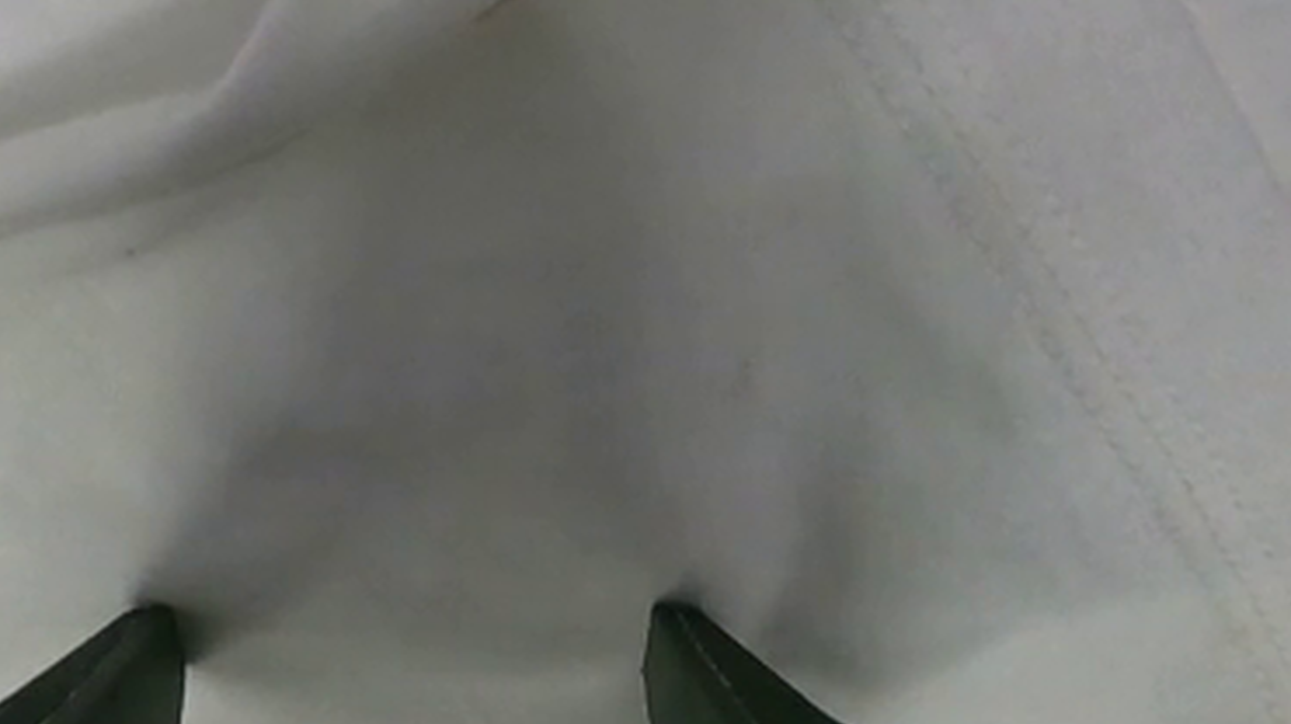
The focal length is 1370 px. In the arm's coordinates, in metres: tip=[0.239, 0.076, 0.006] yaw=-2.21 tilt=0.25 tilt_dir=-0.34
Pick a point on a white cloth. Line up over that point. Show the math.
White cloth: at (398, 144)
Going straight down, the gripper lands at: (409, 644)
Error right in the image ≈ 0.002 m
Error up in the image ≈ 0.059 m
Image right, in the arm's axes = (cos(yaw), sin(yaw)) = (cos(-2.21), sin(-2.21)) = (-0.597, -0.803)
Image up, in the arm's axes = (-sin(yaw), cos(yaw)) = (0.803, -0.597)
Move = error right * image right + error up * image up = 0.002 * (-0.597, -0.803) + 0.059 * (0.803, -0.597) = (0.046, -0.037) m
Target = tip + move = (0.239, 0.076) + (0.046, -0.037) = (0.285, 0.039) m
Length of the move = sqrt(0.046^2 + (-0.037)^2) = 0.059 m
Lined up before the move (within 0.02 m)? 0.059 >= 0.02, so no
